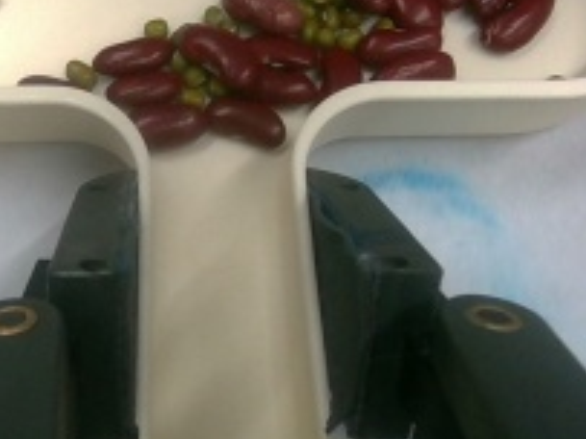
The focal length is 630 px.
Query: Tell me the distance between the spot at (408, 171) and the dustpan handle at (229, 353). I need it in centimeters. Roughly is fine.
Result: 5 cm
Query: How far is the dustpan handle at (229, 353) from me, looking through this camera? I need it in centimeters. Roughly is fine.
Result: 10 cm
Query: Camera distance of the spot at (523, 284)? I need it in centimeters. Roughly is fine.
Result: 12 cm
